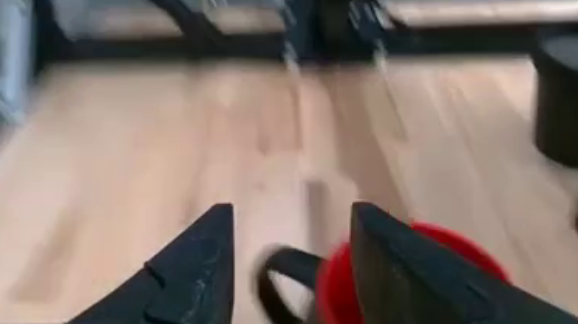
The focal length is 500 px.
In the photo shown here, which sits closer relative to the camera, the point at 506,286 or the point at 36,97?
the point at 506,286

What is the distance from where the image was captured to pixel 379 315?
9.1cm

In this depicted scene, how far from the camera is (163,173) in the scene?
466 mm

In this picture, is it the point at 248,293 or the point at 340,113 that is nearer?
the point at 248,293

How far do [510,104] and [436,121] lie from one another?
91 mm

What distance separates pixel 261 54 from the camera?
642 mm

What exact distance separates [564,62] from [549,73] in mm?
16

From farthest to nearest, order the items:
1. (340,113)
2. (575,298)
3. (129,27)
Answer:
(129,27), (340,113), (575,298)

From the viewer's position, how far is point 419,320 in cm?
7.6

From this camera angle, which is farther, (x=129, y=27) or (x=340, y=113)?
(x=129, y=27)

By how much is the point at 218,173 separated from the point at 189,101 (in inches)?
5.50

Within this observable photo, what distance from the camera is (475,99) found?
0.562m

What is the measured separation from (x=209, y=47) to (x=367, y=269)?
57.6 centimetres

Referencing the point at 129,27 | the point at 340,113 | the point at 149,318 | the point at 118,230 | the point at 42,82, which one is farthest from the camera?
the point at 129,27

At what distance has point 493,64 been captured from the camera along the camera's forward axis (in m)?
0.631

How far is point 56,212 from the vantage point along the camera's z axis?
1.391 feet

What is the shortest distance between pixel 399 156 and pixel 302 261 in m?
0.246

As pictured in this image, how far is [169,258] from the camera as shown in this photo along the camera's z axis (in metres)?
0.077

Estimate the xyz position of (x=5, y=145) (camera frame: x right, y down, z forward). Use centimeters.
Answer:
(-29.9, -1.7, 50.2)

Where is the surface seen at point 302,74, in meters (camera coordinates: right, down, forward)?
(0.014, -0.107, 0.614)

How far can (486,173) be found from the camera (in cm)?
46.4

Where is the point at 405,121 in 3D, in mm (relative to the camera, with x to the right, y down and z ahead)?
(119, -43, 531)

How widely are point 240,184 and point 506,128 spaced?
274mm
